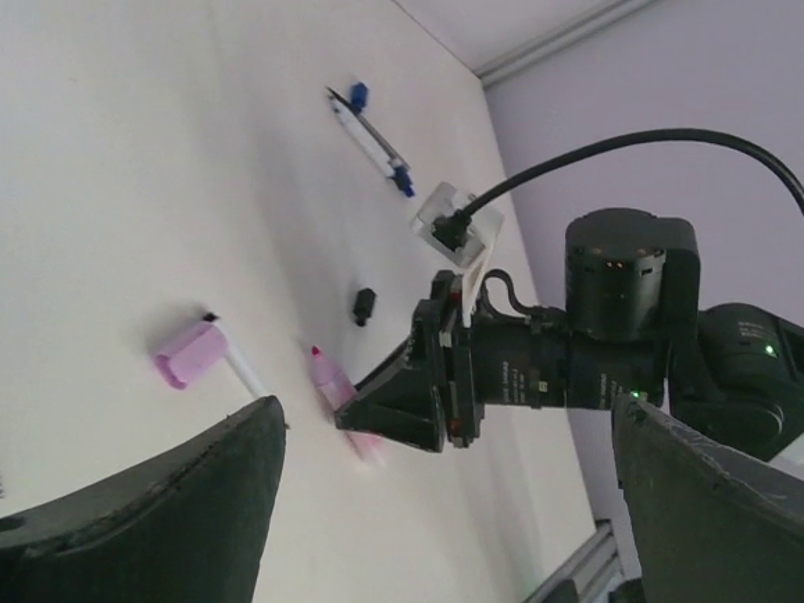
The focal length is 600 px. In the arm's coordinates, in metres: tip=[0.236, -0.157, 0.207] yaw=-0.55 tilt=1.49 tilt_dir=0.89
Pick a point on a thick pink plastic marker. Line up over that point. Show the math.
Thick pink plastic marker: pixel (331, 378)
Spot straight below the gripper: (29, 514)
Error right in the picture ≈ 0.160 m
Error up in the picture ≈ 0.129 m
Picture right, in the arm's axes = (cos(yaw), sin(yaw)) = (cos(-0.55), sin(-0.55)) = (0.853, -0.523)
Picture up, in the arm's axes = (-sin(yaw), cos(yaw)) = (0.523, 0.853)
Move = error right × picture right + error up × picture up = 0.160 × (0.853, -0.523) + 0.129 × (0.523, 0.853) = (0.204, 0.026) m
New position = tip + move = (0.236, -0.157) + (0.204, 0.026) = (0.440, -0.131) m
Length of the move = √(0.204² + 0.026²) = 0.206 m
Lined up already (within 0.02 m)? 0.206 ≥ 0.02, so no
